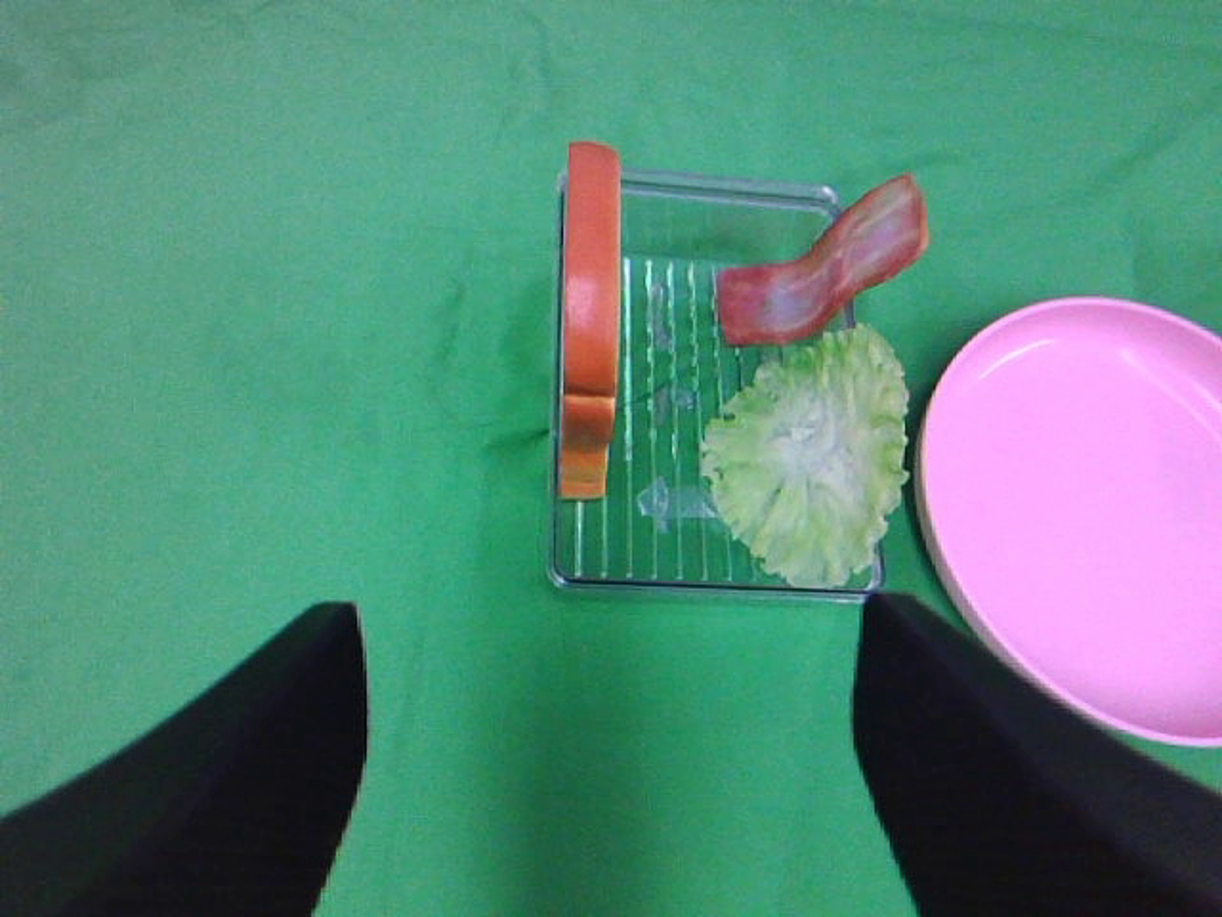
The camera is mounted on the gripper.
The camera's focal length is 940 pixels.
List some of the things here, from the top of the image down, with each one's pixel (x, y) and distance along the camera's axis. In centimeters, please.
orange sausage: [590, 266]; 30.8 cm
green lettuce leaf: [802, 465]; 42.4 cm
pink plate: [1070, 469]; 45.5 cm

